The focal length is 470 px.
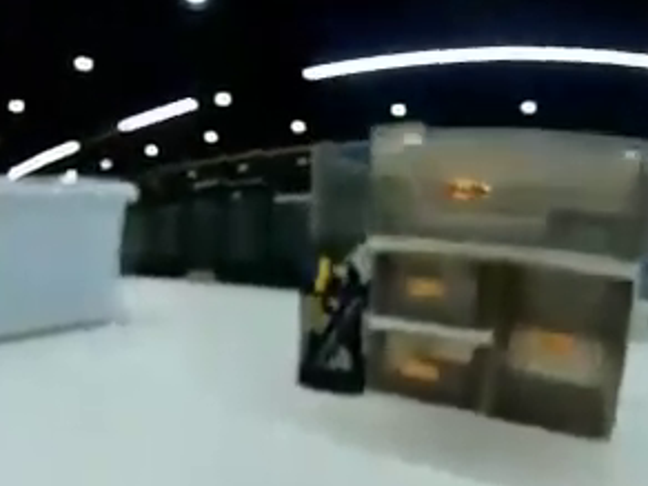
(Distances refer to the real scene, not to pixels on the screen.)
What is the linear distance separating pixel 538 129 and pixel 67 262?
5301 millimetres

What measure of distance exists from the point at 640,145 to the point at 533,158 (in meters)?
5.18

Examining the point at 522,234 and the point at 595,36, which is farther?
the point at 595,36

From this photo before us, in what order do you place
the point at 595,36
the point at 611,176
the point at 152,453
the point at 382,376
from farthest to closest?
1. the point at 595,36
2. the point at 382,376
3. the point at 611,176
4. the point at 152,453

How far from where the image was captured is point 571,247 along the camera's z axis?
0.33 m

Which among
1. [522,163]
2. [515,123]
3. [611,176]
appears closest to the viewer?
[611,176]

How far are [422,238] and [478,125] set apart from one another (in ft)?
17.48

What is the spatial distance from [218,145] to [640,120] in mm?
4857

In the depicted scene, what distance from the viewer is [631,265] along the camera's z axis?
30.2 centimetres

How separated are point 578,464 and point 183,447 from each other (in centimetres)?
28.5

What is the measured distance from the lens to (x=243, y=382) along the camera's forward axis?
17.93 inches

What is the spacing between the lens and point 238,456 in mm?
280

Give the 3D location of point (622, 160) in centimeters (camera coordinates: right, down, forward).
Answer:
(22.4, -7.7, 30.5)

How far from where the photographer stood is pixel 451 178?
382 millimetres

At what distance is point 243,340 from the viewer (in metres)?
0.67

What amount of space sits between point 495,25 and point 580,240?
3.69 meters

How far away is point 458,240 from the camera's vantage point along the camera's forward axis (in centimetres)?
37.7

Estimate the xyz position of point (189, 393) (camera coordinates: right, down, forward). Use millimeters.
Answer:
(-125, 138, 408)

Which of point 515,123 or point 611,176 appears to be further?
point 515,123

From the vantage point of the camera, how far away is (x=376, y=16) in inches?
138.25

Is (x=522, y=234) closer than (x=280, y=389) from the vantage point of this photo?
Yes

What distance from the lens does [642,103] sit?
393.1 cm

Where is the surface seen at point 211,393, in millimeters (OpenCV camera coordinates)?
(-104, 138, 412)
